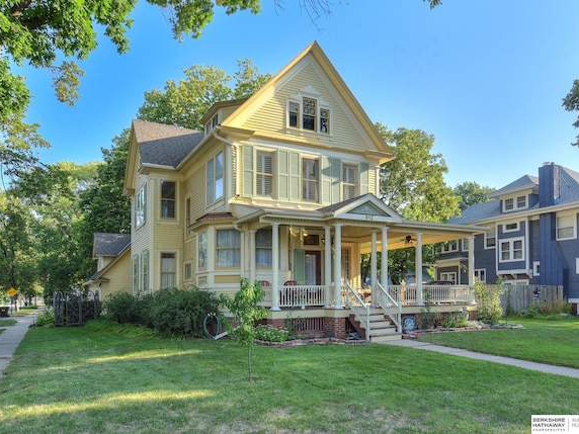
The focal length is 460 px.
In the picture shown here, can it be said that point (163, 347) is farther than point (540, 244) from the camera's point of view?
No

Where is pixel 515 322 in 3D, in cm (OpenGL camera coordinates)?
(1019, -474, -2114)

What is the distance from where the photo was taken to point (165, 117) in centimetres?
3173

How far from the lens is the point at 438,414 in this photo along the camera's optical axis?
598cm

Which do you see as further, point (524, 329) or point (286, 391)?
point (524, 329)

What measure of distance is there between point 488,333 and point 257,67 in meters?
24.6

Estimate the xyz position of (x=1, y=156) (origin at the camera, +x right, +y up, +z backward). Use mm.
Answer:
(-10722, 2264, -17088)

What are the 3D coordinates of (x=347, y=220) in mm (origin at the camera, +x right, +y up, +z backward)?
(1802, -92, -14445)

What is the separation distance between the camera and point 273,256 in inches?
543

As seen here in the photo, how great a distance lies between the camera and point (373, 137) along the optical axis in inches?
732

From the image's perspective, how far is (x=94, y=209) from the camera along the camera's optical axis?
31074mm

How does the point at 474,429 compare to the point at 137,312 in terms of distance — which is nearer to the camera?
the point at 474,429

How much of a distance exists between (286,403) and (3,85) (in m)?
9.36

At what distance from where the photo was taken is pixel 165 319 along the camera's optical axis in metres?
14.0

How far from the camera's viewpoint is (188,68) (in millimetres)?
33143

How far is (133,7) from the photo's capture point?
1291 centimetres

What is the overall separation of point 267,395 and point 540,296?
81.8 ft

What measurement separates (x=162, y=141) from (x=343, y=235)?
9521 mm

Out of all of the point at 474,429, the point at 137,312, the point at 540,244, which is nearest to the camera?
the point at 474,429

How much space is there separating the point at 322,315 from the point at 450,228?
6499mm

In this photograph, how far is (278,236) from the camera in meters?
15.9

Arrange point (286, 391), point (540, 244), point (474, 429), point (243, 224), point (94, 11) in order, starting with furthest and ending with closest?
1. point (540, 244)
2. point (243, 224)
3. point (94, 11)
4. point (286, 391)
5. point (474, 429)

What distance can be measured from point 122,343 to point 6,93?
24.3 feet
